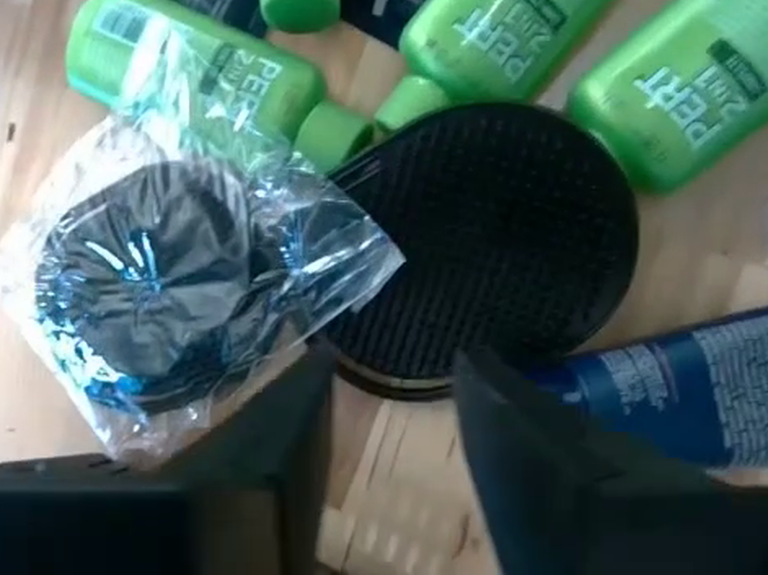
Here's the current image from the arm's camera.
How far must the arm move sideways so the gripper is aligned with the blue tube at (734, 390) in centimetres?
right 9.3 centimeters
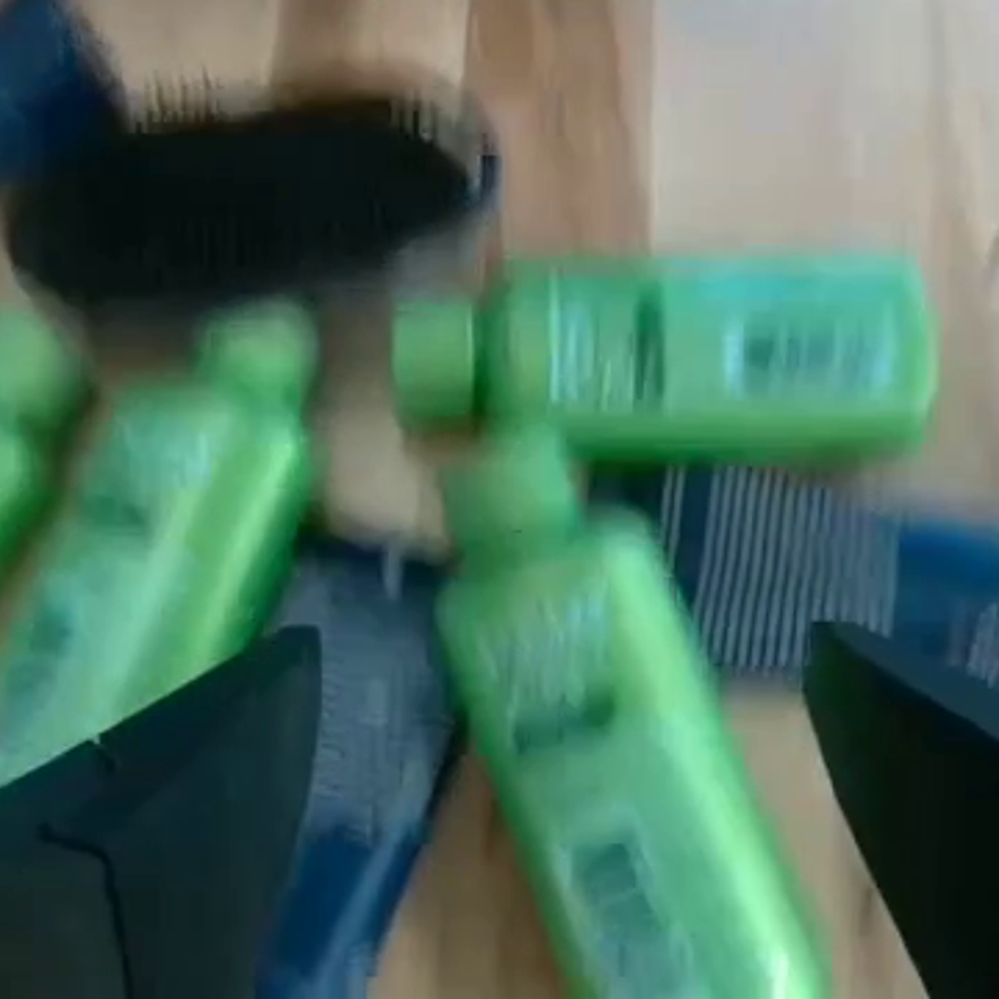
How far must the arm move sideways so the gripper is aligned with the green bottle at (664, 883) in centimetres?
right 1.3 centimeters
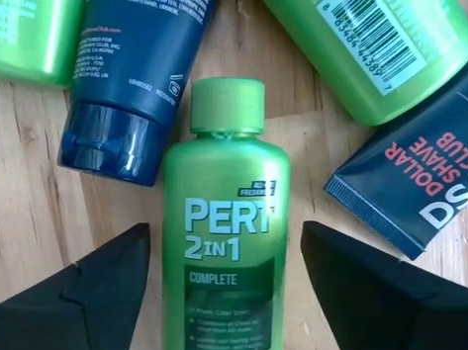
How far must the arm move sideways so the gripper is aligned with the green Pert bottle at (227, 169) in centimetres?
left 0.4 centimeters
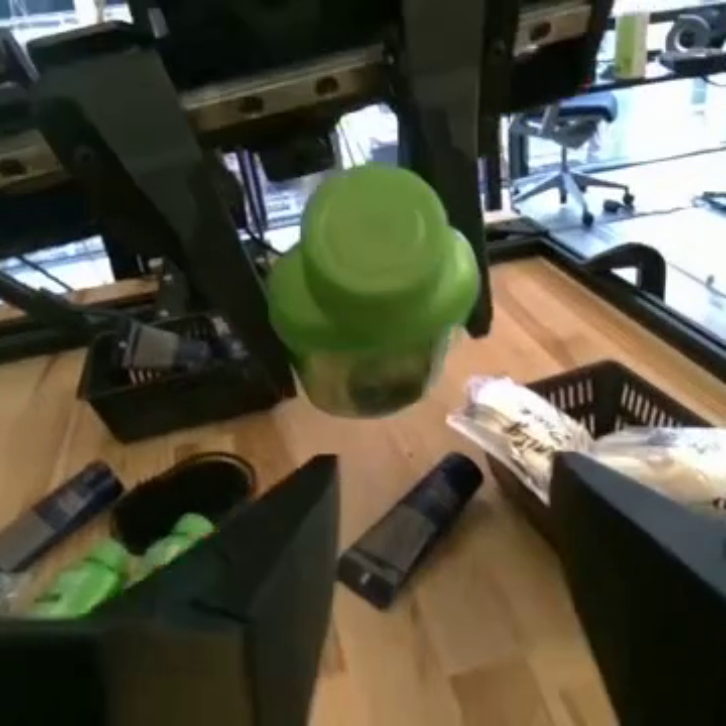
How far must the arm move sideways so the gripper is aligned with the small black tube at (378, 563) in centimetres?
left 2.0 centimeters
